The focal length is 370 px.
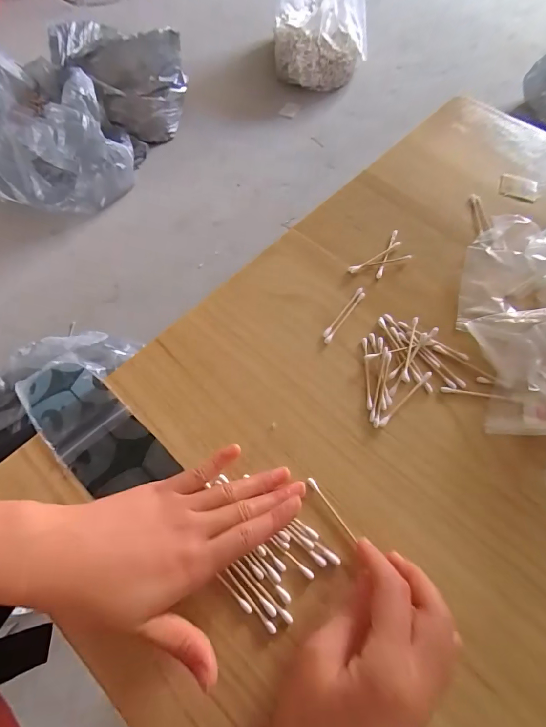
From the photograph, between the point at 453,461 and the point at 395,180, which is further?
the point at 395,180

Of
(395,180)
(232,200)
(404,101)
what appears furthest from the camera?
(404,101)

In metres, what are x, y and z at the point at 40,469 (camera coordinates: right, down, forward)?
(-0.184, 0.084, 0.290)

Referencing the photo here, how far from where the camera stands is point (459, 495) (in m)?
0.28

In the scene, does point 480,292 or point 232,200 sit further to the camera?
point 232,200

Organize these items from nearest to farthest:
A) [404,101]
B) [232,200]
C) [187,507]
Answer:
[187,507], [232,200], [404,101]

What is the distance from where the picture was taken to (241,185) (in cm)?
118.4

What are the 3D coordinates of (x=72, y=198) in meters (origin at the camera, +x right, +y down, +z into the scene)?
(-0.601, -0.493, 1.094)

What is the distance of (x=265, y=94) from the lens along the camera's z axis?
1.41 meters

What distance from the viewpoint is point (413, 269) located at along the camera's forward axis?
1.264 ft

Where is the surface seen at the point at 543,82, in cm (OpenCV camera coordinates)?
(89.1, -92.6, 120.5)

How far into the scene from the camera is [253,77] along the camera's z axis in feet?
4.89

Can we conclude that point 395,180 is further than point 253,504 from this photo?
Yes

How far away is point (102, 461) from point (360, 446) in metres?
0.21

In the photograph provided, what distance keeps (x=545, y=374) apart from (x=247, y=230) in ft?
3.22

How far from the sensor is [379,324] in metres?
0.35

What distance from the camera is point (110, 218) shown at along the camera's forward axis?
1.13 meters

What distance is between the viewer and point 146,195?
116.0 cm

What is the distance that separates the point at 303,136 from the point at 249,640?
4.672ft

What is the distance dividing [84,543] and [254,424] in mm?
146

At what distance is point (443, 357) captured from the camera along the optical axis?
13.32 inches

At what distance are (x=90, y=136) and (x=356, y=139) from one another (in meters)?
0.85

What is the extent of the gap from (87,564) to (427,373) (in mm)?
290
